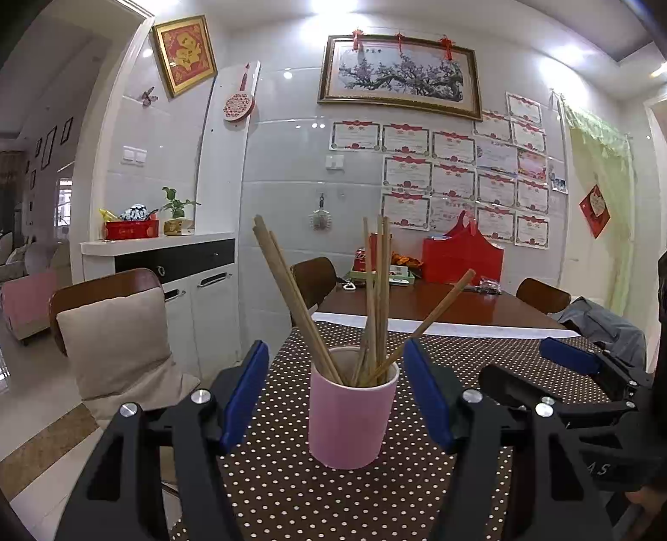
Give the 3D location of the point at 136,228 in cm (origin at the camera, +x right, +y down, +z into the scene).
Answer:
(-79.7, -17.5, 84.1)

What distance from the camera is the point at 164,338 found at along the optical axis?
27.96 inches

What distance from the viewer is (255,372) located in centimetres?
9.9

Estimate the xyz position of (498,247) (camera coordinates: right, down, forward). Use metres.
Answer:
(0.833, -0.121, 1.146)

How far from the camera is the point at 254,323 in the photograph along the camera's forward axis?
1.62 m

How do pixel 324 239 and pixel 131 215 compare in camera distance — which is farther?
pixel 324 239

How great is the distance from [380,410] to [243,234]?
1.51 m

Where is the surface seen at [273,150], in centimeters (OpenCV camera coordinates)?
(-35.9, -71.8, 143.4)

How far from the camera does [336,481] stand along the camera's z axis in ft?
0.63

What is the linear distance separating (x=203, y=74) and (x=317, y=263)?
59.36 inches

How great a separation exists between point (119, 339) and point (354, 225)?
4.016 ft

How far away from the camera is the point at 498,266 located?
1.16 m

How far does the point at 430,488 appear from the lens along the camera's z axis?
0.582 ft

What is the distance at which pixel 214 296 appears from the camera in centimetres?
134.2

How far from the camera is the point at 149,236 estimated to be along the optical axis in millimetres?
904

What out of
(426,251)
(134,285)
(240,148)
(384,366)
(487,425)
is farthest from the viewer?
(240,148)

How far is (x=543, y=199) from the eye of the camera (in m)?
1.24

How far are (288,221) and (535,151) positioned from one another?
166.4 cm

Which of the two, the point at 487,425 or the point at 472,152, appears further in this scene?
the point at 472,152

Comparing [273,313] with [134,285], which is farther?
[273,313]

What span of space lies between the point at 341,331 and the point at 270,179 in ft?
3.91

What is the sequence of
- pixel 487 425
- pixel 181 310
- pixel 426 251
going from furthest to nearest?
pixel 426 251
pixel 181 310
pixel 487 425
